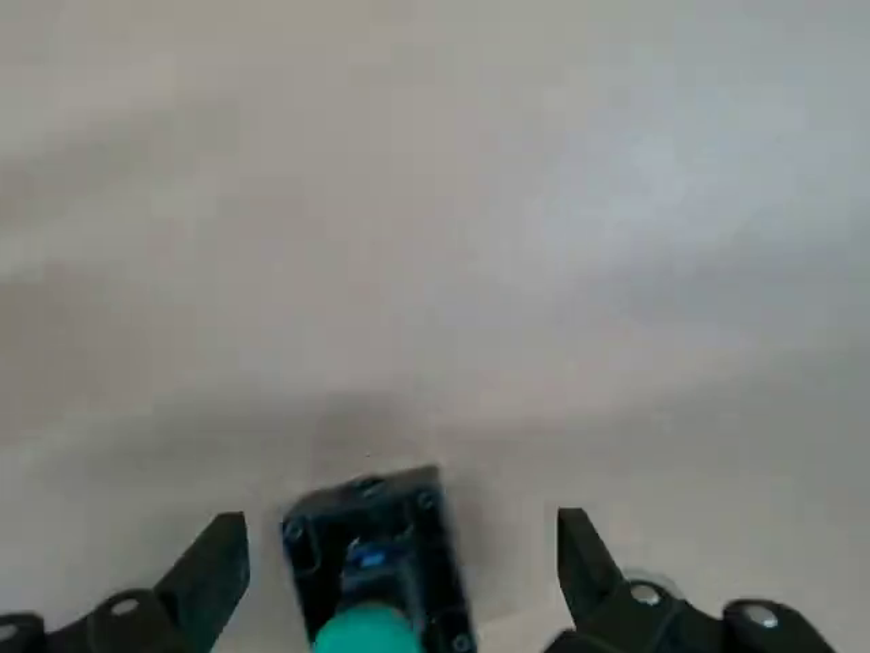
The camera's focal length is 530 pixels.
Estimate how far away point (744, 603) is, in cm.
9.2
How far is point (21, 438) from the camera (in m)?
0.264
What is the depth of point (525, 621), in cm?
25.4
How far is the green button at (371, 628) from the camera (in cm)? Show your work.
Physical span ~ 3.3 cm
Edge pixels: (322, 628), (411, 628)
Span in pixels = 411 - 322 = 89 px
Distance = focal length * physical span / span in pixels = 530 * 3.3 / 89 = 19.7 cm
